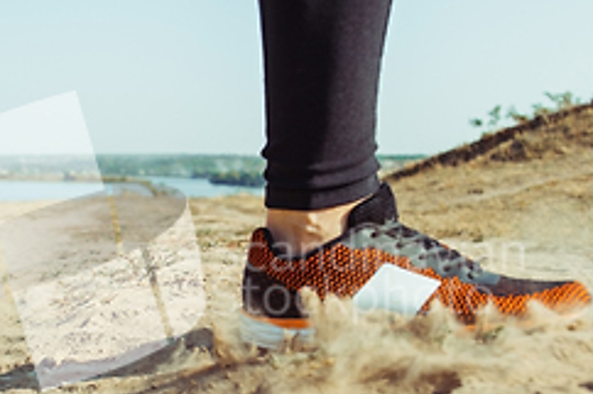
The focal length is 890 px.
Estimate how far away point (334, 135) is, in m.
0.701
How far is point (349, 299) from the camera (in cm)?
73.2
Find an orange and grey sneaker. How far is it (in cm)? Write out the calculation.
Position in the image: (381, 277)
Edge pixels: (243, 277), (581, 285)
Size in the image = √((581 - 243)² + (285 - 277)²) = 338 px
True size ≈ 28.3 cm
Depth = focal length · true size / size in the image = 890 · 28.3 / 338 = 74.5 cm
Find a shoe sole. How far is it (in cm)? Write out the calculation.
Position in the image: (307, 336)
Edge pixels: (241, 336), (589, 307)
Size in the image = √((589 - 241)² + (336 - 307)²) = 349 px
True size ≈ 29.7 cm
Depth = focal length · true size / size in the image = 890 · 29.7 / 349 = 75.7 cm
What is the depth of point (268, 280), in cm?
75.5
